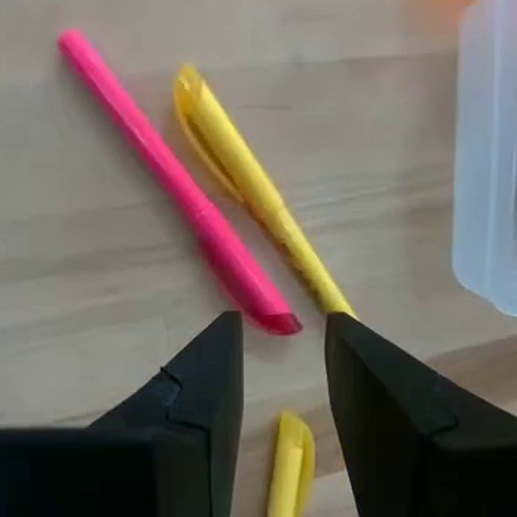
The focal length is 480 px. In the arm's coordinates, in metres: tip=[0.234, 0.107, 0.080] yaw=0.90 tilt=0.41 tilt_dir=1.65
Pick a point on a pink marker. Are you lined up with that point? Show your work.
Pink marker: pixel (251, 288)
Spot straight below the gripper: (205, 285)
Offset right in the picture ≈ 0.016 m
Offset up in the picture ≈ -0.001 m
Picture right, in the arm's axes = (cos(yaw), sin(yaw)) = (cos(0.90), sin(0.90)) = (0.622, 0.783)
Picture up, in the arm's axes = (-sin(yaw), cos(yaw)) = (-0.783, 0.622)
Move = offset right × picture right + offset up × picture up = 0.016 × (0.622, 0.783) + (-0.001) × (-0.783, 0.622) = (0.011, 0.012) m
New position = tip + move = (0.234, 0.107) + (0.011, 0.012) = (0.245, 0.119) m
Length of the move = √(0.011² + 0.012²) = 0.016 m
Lined up (within 0.02 m)? 0.016 < 0.02, so yes
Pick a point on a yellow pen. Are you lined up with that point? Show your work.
Yellow pen: pixel (211, 132)
Spot straight below the gripper: (205, 285)
Offset right in the picture ≈ 0.000 m
Offset up in the picture ≈ 0.058 m
Picture right, in the arm's axes = (cos(yaw), sin(yaw)) = (cos(0.90), sin(0.90)) = (0.622, 0.783)
Picture up, in the arm's axes = (-sin(yaw), cos(yaw)) = (-0.783, 0.622)
Move = offset right × picture right + offset up × picture up = 0.000 × (0.622, 0.783) + 0.058 × (-0.783, 0.622) = (-0.045, 0.036) m
New position = tip + move = (0.234, 0.107) + (-0.045, 0.036) = (0.189, 0.143) m
Length of the move = √((-0.045)² + 0.036²) = 0.058 m
Lined up (within 0.02 m)? 0.058 ≥ 0.02, so no
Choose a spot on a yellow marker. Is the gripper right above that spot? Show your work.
Yellow marker: pixel (294, 462)
Spot straight below the gripper: (205, 285)
Offset right in the picture ≈ 0.037 m
Offset up in the picture ≈ -0.078 m
Picture right, in the arm's axes = (cos(yaw), sin(yaw)) = (cos(0.90), sin(0.90)) = (0.622, 0.783)
Picture up, in the arm's axes = (-sin(yaw), cos(yaw)) = (-0.783, 0.622)
Move = offset right × picture right + offset up × picture up = 0.037 × (0.622, 0.783) + (-0.078) × (-0.783, 0.622) = (0.084, -0.020) m
New position = tip + move = (0.234, 0.107) + (0.084, -0.020) = (0.318, 0.087) m
Length of the move = √(0.084² + (-0.020)²) = 0.086 m
Lined up (within 0.02 m)? 0.086 ≥ 0.02, so no
